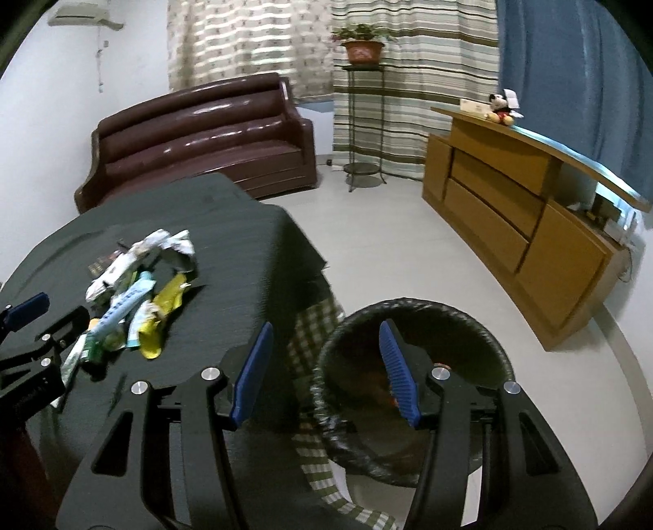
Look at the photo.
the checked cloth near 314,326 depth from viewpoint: 0.404 metres
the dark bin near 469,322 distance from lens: 0.284 metres
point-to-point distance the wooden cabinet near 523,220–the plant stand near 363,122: 1.412 metres
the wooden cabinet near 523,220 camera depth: 0.745 metres
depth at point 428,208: 1.518 metres
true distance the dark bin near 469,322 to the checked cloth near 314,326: 0.239 metres
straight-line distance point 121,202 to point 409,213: 1.456 metres
